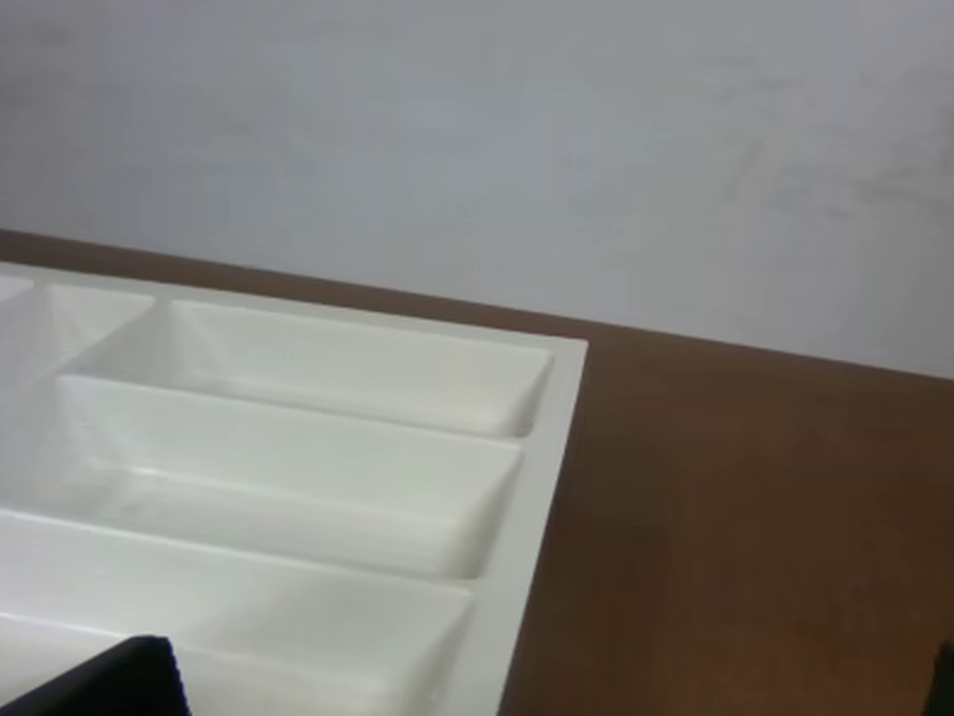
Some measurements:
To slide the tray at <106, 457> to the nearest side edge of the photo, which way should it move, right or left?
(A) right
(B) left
(B)
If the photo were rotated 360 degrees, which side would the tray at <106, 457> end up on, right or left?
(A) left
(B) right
(A)
